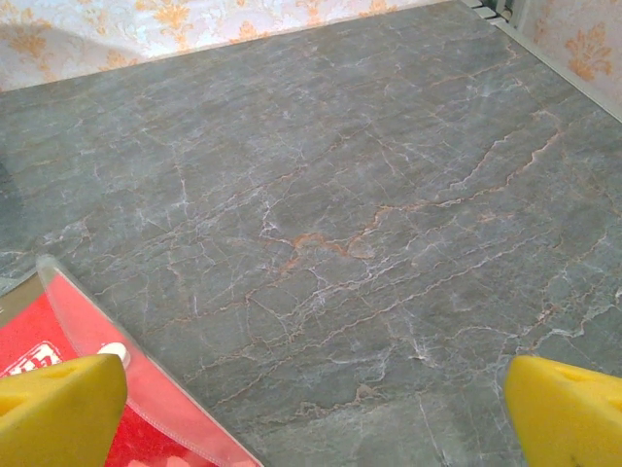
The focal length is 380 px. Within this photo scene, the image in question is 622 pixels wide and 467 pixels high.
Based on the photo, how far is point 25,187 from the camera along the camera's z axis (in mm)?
259

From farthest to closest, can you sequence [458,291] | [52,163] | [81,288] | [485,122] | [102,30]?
1. [102,30]
2. [52,163]
3. [485,122]
4. [81,288]
5. [458,291]

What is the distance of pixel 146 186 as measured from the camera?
24.5cm

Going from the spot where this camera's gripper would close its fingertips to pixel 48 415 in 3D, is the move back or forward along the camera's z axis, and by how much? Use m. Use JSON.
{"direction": "back", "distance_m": 0.025}

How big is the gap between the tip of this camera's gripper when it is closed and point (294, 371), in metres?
0.069

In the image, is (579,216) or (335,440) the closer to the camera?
(335,440)

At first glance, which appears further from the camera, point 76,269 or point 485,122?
point 485,122

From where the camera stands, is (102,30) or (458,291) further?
(102,30)

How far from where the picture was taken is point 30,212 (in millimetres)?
241

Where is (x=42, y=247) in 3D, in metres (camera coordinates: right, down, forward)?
(-0.160, 0.010, 0.220)

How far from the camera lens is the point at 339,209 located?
8.40 inches

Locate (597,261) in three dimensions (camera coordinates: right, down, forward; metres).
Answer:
(0.131, 0.014, 0.174)

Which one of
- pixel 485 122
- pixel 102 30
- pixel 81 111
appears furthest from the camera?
pixel 102 30

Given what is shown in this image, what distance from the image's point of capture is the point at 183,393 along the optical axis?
15.2 cm

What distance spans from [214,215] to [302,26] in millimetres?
270

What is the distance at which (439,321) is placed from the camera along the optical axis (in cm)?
16.4

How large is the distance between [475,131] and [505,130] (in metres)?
0.019

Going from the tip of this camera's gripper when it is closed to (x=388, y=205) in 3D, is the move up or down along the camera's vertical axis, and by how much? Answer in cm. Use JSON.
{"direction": "up", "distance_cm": 4.9}

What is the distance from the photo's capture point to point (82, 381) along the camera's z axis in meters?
0.078

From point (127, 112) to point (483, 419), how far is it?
1.052ft

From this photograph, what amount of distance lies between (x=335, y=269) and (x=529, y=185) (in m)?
0.119

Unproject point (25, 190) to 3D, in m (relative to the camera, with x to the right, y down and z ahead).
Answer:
(-0.198, -0.027, 0.257)

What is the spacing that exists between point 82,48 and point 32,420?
42.7 cm

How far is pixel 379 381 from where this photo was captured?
15.1 cm

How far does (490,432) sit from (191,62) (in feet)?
1.196

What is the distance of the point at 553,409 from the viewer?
0.076m

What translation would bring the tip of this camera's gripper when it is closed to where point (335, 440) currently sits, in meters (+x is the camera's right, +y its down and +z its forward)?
(0.007, 0.042, 0.046)
